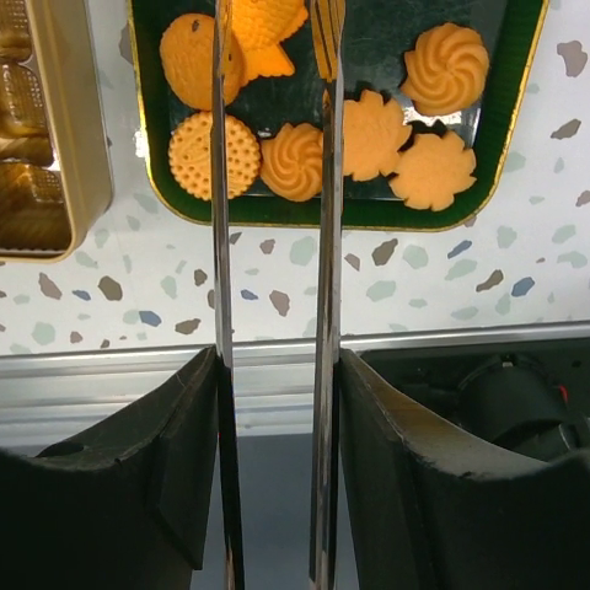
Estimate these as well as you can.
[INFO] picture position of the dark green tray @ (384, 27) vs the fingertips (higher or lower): higher
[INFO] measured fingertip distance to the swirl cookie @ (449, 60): 7 inches
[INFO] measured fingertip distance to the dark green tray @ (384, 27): 7 inches
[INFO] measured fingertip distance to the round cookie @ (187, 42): 6 inches
